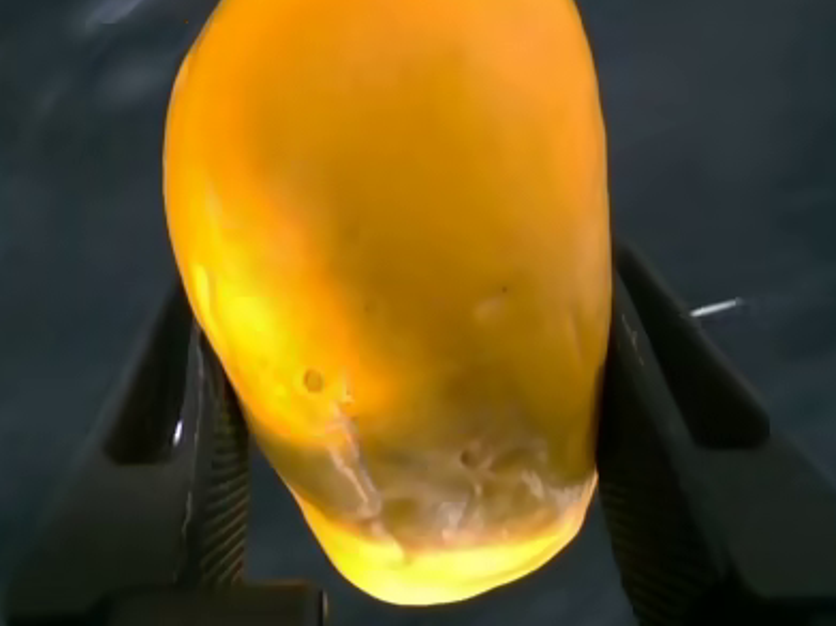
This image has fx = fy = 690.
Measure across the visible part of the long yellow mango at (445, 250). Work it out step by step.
Physical span ≈ 5.0 cm
Opposite edges: (178, 265), (609, 241)
Span in pixels = √((609 − 178)² + (265 − 241)²) = 432 px
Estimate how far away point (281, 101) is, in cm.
6.6
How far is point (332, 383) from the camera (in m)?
0.076
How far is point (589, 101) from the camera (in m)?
0.074
